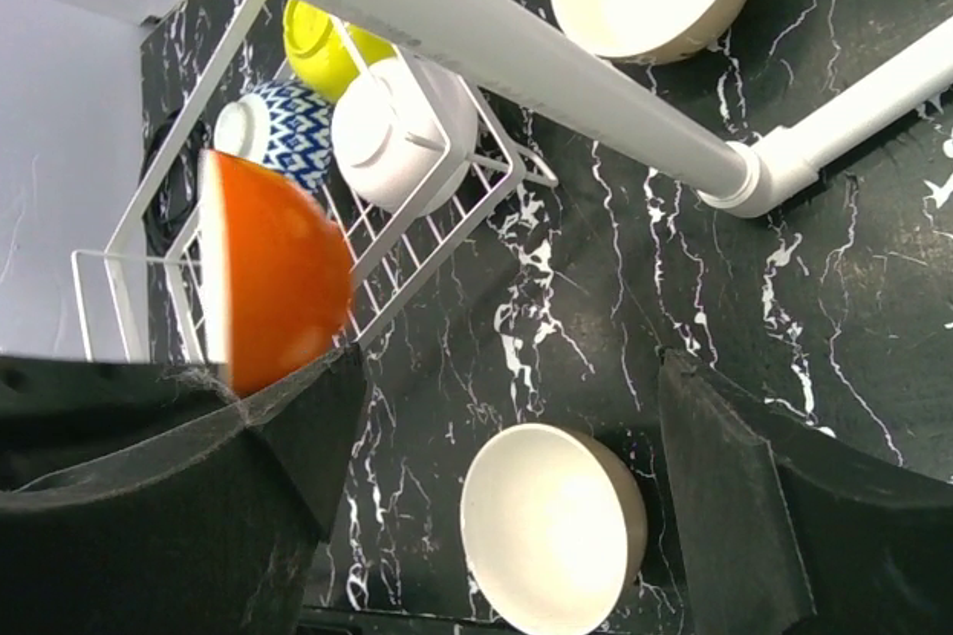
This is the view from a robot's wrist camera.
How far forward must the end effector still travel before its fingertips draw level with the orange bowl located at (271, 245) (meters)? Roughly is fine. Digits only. 0.10
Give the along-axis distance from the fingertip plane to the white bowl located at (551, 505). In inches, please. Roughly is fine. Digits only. 3
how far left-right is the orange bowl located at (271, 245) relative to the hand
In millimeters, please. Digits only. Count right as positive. -96
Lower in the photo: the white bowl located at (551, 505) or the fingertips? the white bowl located at (551, 505)
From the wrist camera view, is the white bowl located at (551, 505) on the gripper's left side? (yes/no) no
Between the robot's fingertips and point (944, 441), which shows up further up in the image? the robot's fingertips
